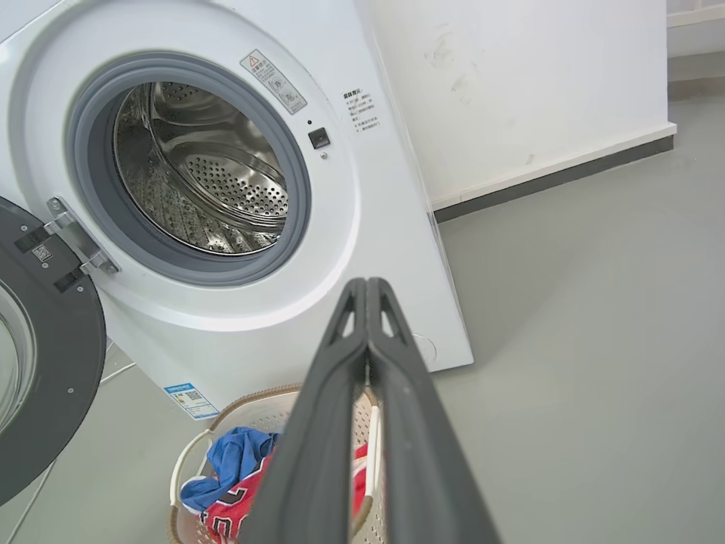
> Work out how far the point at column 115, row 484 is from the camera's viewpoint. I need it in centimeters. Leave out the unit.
80.8
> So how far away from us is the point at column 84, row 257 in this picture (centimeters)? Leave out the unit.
57.5
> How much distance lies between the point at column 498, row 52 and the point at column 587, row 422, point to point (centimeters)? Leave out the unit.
83.6
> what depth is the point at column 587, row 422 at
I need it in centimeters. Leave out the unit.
55.1
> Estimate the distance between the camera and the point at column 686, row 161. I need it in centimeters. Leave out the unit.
94.0
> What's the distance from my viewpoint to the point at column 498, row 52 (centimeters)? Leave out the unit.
90.2
